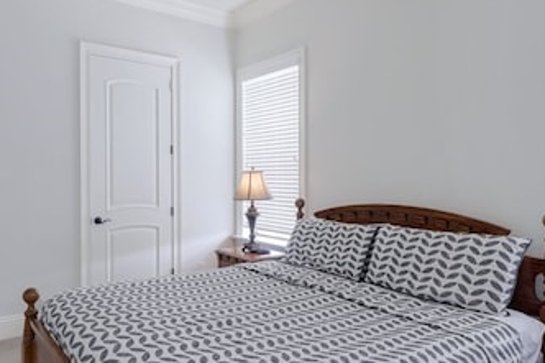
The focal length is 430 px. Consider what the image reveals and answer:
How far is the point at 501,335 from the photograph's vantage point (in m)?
1.96

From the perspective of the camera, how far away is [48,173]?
3.50 metres

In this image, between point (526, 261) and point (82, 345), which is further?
point (526, 261)

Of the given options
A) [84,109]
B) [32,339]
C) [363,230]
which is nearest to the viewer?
[32,339]

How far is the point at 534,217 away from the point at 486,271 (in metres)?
0.48

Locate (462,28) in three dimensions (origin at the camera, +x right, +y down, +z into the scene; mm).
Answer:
(1163, -942, 2768)

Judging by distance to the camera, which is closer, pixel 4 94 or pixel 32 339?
pixel 32 339

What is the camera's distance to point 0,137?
3283 mm

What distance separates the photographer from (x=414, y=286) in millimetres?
2429

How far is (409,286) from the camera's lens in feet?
8.04

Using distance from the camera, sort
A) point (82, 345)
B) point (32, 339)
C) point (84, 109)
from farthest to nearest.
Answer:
point (84, 109) > point (32, 339) > point (82, 345)

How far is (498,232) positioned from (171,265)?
9.44ft

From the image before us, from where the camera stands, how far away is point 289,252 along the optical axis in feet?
10.6

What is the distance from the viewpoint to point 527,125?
8.16 ft

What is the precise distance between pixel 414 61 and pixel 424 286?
1.53m

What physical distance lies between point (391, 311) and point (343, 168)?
5.09 feet

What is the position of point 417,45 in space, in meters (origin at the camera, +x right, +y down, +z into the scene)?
(0.97, -0.92, 3.01)

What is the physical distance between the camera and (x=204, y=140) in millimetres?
4454

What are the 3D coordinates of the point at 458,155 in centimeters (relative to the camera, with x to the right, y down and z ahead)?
(116, -16, 278)

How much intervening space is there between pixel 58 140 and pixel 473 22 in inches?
126

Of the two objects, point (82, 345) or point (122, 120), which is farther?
point (122, 120)

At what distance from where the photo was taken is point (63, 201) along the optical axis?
3571 millimetres

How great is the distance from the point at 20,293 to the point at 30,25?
2172mm
